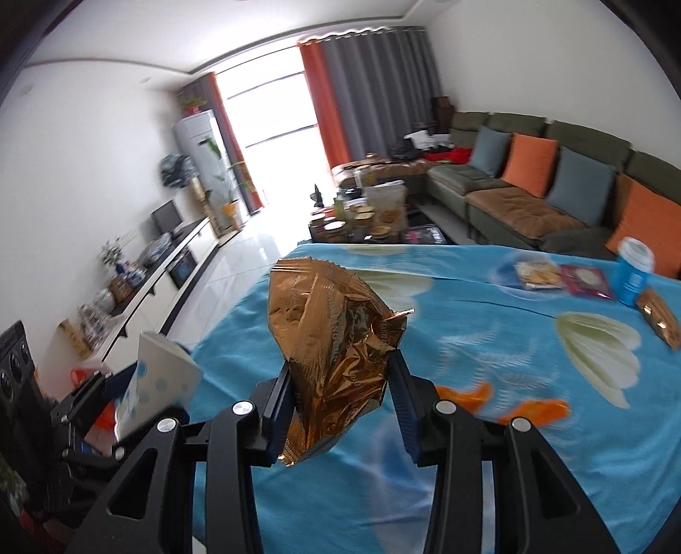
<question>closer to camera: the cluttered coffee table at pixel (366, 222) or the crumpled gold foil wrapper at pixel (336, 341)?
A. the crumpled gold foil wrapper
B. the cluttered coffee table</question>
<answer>A.</answer>
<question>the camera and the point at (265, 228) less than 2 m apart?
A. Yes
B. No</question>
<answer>B.</answer>
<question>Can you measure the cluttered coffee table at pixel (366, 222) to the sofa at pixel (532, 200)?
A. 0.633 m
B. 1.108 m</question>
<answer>B.</answer>
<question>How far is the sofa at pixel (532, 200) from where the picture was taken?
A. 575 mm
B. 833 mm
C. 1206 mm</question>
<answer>C.</answer>
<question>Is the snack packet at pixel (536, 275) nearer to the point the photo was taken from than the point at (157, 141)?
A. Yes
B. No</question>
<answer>A.</answer>
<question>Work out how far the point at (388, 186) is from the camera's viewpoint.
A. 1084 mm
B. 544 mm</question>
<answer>A.</answer>
